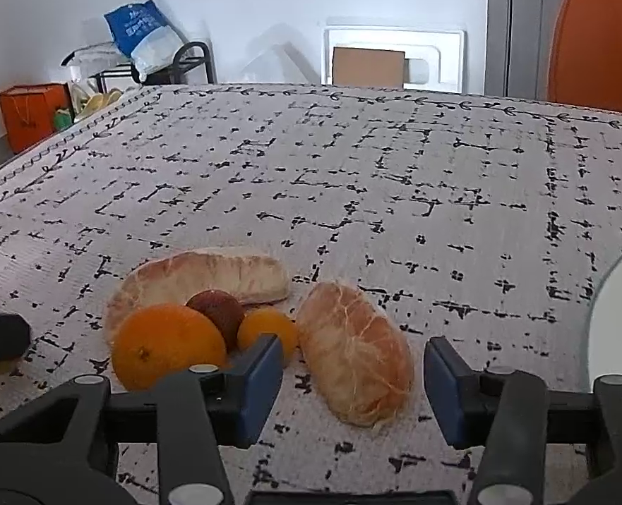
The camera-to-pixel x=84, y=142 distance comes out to 0.434 m.
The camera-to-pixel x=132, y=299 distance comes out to 0.228 m.
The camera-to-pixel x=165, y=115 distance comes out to 0.466 m.
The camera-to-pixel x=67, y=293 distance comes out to 0.258 m.
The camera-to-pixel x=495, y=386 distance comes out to 0.092 m.
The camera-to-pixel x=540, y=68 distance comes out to 1.454 m.
